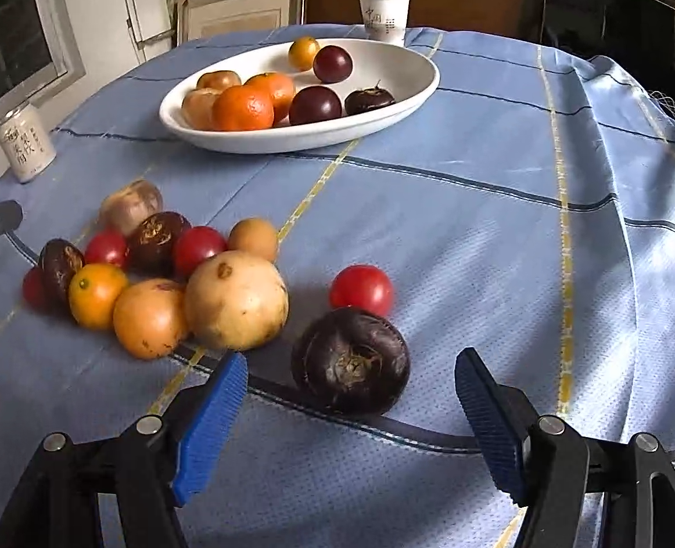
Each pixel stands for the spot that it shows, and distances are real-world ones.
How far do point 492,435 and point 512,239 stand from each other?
5.32 inches

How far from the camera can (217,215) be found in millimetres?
216

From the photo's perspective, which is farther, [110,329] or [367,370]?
[110,329]

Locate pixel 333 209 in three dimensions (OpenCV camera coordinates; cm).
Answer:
(-0.2, -3.8, 21.0)

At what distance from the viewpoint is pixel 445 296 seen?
16.4 centimetres

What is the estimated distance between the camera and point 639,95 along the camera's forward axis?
0.31 meters

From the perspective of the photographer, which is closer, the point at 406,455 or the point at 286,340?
the point at 406,455

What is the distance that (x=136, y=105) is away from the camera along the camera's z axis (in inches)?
15.28

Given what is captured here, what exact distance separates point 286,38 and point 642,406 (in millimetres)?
649

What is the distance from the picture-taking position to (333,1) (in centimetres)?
105.1

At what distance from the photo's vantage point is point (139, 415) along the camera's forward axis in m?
0.13

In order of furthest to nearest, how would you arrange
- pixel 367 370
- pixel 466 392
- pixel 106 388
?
pixel 106 388
pixel 367 370
pixel 466 392

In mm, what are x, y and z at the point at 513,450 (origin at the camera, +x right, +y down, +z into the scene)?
(39, 40, 66)

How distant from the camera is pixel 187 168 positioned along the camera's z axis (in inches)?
10.21

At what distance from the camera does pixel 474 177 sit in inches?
8.67

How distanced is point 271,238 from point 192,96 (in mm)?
182

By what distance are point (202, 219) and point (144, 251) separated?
4.9cm

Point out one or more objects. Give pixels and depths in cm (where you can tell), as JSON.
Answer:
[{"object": "large pale fruit", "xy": [237, 302], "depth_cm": 13.7}, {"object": "paper cup", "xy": [384, 14], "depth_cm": 38.3}, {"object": "red tomato", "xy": [362, 290], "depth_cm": 14.6}, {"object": "white bowl", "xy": [409, 93]}, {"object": "dark fruit", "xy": [351, 360], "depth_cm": 12.3}]
